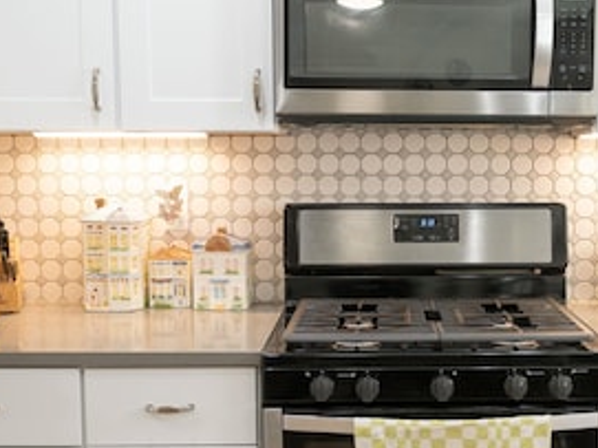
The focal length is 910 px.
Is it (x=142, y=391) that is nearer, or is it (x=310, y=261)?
(x=142, y=391)

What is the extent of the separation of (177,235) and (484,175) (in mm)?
904

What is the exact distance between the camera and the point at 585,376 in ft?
6.45

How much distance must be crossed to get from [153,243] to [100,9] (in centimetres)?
69

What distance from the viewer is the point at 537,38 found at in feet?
7.17

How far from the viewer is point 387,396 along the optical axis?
1989mm

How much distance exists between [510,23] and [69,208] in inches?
53.3

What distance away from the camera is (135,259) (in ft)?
8.40

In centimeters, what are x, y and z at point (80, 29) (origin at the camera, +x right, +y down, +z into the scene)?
(-54, -48, 237)

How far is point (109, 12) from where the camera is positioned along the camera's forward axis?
236 cm

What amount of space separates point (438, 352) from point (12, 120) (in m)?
1.23

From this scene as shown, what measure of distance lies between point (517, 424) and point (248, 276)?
3.13 feet

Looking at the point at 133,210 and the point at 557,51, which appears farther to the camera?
the point at 133,210

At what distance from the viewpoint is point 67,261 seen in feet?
8.95

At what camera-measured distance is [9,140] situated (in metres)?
2.71

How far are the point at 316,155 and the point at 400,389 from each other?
88 cm

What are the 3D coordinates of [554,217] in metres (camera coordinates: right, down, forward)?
(0.72, -0.02, 2.51)

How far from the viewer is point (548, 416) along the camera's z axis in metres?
1.95

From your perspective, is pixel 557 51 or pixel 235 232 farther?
pixel 235 232

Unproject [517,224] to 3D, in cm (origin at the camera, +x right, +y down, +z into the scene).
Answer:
(61, 0, 251)

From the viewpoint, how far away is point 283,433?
2031 mm
